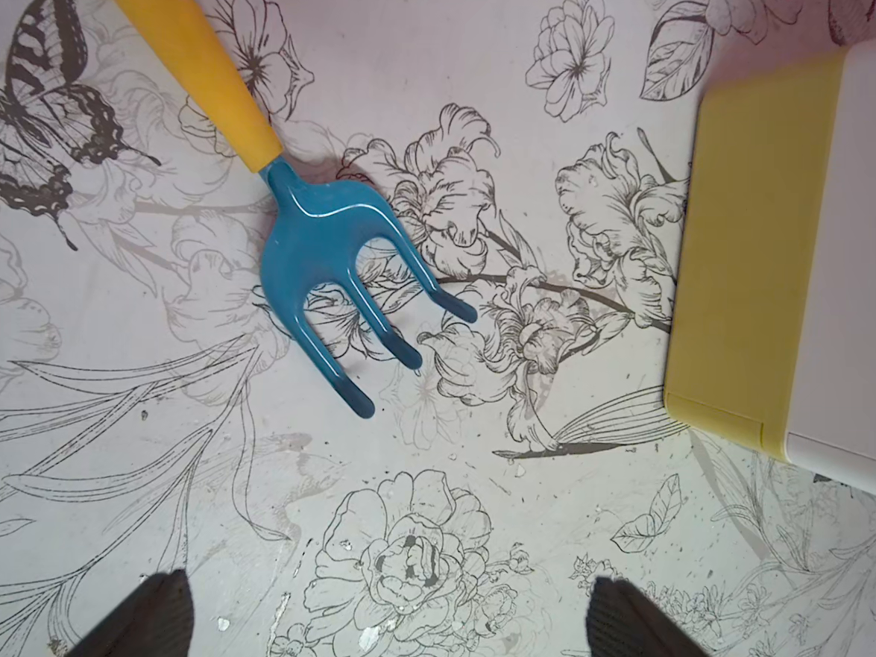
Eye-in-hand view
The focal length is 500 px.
The vertical component of the hand fork's offset from the gripper axis, in the wrist image, is 2.5 cm up.
The hand fork lies ahead of the gripper tips, along the gripper axis, by 16.0 cm.
Compared with the jaws, the hand fork is off to the left.
